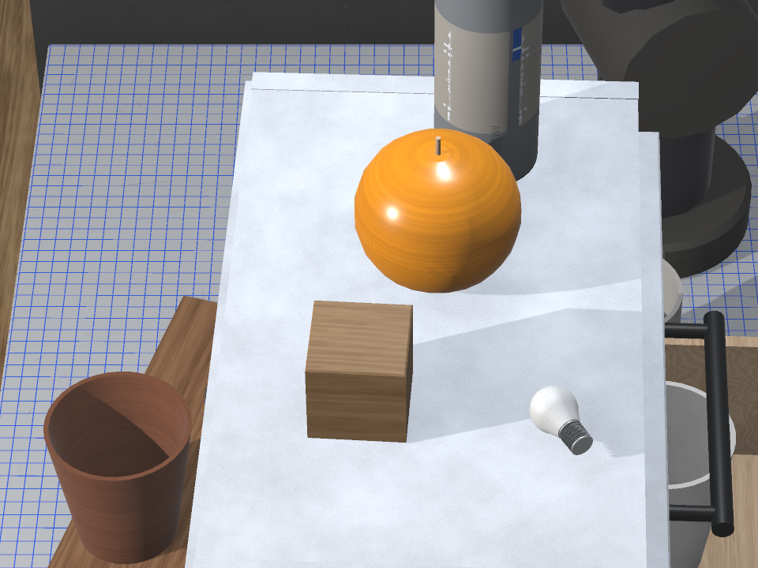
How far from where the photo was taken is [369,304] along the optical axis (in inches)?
54.52

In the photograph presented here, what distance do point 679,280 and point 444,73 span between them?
1.524 ft

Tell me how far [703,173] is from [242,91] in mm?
364

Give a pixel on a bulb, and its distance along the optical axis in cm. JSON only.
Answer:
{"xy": [560, 417], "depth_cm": 137.2}

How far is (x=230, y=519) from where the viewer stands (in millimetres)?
1353

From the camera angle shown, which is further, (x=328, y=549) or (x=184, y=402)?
(x=184, y=402)

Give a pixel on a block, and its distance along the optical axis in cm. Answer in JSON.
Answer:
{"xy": [359, 371], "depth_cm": 135.5}

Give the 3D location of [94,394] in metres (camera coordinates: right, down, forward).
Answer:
(-0.177, 0.068, 1.847)

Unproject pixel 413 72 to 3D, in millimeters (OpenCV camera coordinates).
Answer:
(25, -156, 2191)

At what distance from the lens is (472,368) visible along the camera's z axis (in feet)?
4.657

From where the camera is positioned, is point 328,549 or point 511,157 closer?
point 328,549

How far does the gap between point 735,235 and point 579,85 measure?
0.498 meters

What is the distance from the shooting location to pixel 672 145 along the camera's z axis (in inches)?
77.98

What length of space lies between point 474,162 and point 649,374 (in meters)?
0.134

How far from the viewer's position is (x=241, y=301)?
4.766 feet

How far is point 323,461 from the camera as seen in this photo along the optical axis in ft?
4.520

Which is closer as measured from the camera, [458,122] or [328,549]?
[328,549]

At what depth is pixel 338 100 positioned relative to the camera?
1.558 m

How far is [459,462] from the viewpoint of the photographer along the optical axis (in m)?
1.376
